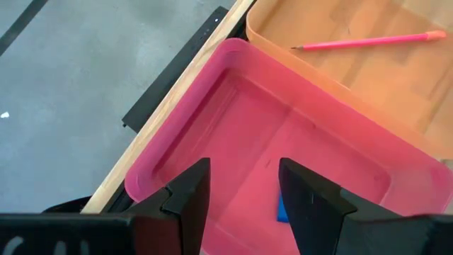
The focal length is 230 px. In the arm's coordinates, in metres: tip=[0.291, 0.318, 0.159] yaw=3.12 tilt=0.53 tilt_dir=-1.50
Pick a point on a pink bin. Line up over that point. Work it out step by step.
Pink bin: at (211, 92)
Where the gripper would land: (245, 170)
Offset right in the picture ≈ -0.039 m
Offset up in the picture ≈ 0.096 m
Picture right, in the arm's axes = (cos(yaw), sin(yaw)) = (cos(3.12), sin(3.12)) = (-1.000, 0.022)
Picture up, in the arm's axes = (-sin(yaw), cos(yaw)) = (-0.022, -1.000)
Move = offset right × picture right + offset up × picture up = -0.039 × (-1.000, 0.022) + 0.096 × (-0.022, -1.000) = (0.037, -0.097) m
New position = tip + move = (0.291, 0.318) + (0.037, -0.097) = (0.328, 0.221) m
Length of the move = √(0.037² + (-0.097)²) = 0.104 m
Already lined up (within 0.02 m)? 0.104 ≥ 0.02, so no
